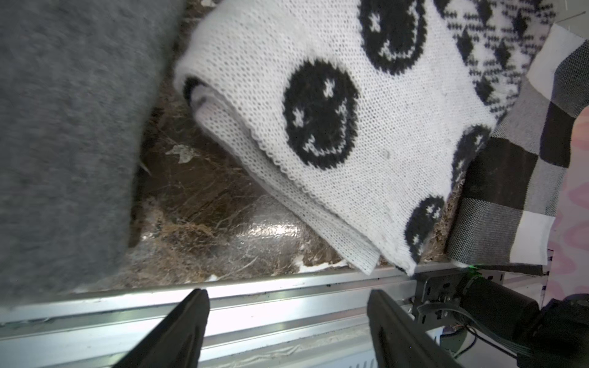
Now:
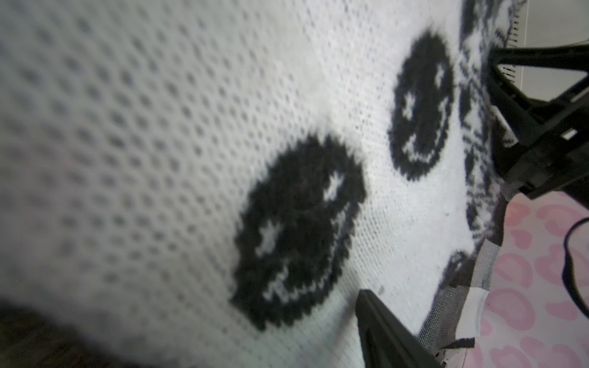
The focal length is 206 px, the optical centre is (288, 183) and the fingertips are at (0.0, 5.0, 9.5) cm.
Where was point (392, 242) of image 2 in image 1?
[391, 123]
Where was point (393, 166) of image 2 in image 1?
[374, 68]
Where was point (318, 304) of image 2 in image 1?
[340, 162]
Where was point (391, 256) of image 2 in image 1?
[393, 133]
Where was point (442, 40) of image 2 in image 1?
out of view
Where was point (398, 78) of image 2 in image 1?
[359, 8]
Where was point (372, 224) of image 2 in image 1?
[370, 111]
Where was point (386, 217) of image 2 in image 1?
[381, 105]
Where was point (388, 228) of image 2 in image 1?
[384, 113]
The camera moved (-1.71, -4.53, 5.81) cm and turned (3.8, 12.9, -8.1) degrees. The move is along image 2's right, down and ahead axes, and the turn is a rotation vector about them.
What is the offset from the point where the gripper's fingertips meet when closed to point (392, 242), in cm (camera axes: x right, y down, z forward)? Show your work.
Same point in image 1: (391, 123)
Lens distortion: small, but non-square pixels can throw off triangulation
Estimated depth ≈ 10.9 cm
Right of the camera = (x - centre x) · depth / focal length = (392 - 288) · 10.9 / 206 = 5.5 cm
Down from the camera = (y - centre y) · depth / focal length = (242 - 183) · 10.9 / 206 = 3.1 cm
From the fingertips = (right, down, depth) - fingertips = (5.5, 3.1, 10.9) - (0.0, 5.0, 9.5) = (5.5, -1.9, 1.4) cm
Between the fingers? no
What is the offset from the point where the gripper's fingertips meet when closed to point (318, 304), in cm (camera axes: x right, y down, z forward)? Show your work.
Same point in image 1: (340, 162)
Lens distortion: small
Corrected for the turn = (340, 162) rotated by (-3.8, -12.9, 8.1) degrees = (294, 180)
Disparity in y = 180 - 304 = -124 px
Pixels from centre = 180 - 183 = -3 px
Depth = (focal length · move down - pixels from centre · move ahead) / disparity = (206 · (-4.53) - (-3) · 5.81) / (-124) = (-933.18 - (-17.43)) / (-124) = -915.75 / (-124) = 7.4 cm
Right of the camera ≈ 1.1 cm
Down from the camera ≈ 4.1 cm
From the fingertips = (right, down, depth) - fingertips = (1.1, 4.1, 7.4) - (0.0, 5.0, 9.5) = (1.1, -0.9, -2.1) cm
Between the fingers? no
